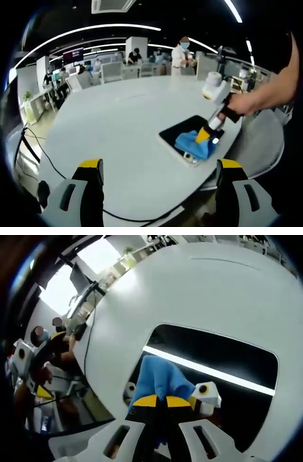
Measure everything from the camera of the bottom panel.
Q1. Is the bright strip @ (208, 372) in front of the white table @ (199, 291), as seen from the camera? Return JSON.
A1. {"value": true}

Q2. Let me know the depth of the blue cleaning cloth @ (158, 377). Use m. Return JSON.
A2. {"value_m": 0.118}

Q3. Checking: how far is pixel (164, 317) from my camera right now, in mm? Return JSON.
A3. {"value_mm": 192}

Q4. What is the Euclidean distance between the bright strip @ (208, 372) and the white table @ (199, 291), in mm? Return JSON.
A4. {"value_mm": 173}

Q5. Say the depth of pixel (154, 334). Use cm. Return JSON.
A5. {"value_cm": 18.0}

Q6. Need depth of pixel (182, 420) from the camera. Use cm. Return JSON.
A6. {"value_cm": 6.1}

